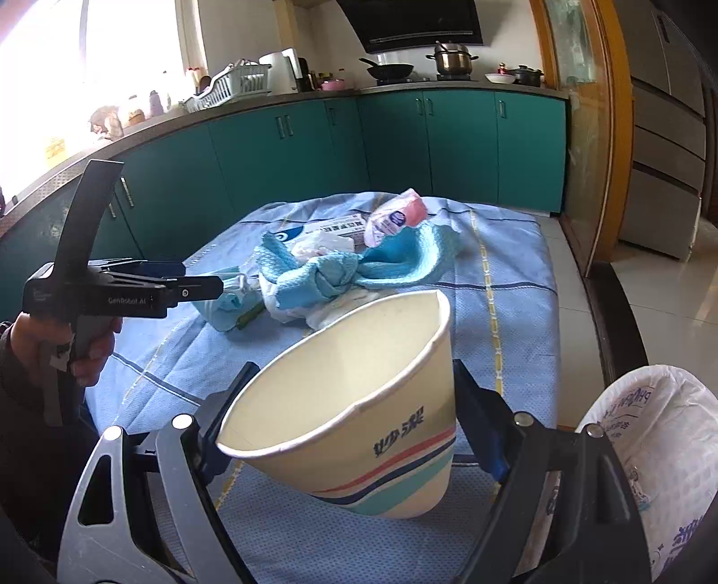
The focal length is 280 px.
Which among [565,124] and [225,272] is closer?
[225,272]

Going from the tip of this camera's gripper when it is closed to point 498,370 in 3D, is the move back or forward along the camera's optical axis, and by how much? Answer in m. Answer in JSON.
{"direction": "forward", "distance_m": 0.043}

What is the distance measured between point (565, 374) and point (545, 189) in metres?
1.174

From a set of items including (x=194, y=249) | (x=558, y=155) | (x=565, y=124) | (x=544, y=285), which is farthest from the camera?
(x=558, y=155)

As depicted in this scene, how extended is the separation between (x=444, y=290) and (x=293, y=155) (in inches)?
42.11

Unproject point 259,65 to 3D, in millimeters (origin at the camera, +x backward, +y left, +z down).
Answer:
(-801, 398, -931)

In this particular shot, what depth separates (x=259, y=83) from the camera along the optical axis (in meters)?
0.859

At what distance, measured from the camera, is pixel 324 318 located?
190mm

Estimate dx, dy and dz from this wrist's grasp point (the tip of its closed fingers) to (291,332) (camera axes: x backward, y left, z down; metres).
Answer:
(-0.110, 0.058, 0.000)

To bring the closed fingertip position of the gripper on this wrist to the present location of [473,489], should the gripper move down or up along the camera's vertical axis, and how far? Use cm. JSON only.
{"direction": "down", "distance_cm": 7.2}

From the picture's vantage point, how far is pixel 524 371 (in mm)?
167

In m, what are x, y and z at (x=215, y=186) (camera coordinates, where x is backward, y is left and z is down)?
(-0.771, 0.458, -0.341)

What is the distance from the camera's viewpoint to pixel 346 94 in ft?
4.334

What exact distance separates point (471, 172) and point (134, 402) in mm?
1741

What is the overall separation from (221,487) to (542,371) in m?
0.233

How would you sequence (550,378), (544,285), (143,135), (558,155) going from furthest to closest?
(558,155), (143,135), (544,285), (550,378)

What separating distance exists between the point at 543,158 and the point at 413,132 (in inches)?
31.05

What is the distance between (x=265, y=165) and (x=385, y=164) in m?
0.935

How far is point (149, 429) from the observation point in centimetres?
16.3

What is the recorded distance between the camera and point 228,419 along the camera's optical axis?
0.259ft

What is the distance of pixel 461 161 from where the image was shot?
1.416 metres

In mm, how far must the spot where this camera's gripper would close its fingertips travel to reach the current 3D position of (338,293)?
72

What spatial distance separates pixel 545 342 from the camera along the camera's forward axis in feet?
0.591

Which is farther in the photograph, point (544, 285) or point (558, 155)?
point (558, 155)

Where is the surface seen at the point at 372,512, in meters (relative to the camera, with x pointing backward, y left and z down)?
(-0.085, -0.007, 0.089)

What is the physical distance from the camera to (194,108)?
904mm

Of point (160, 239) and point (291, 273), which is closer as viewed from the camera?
point (291, 273)
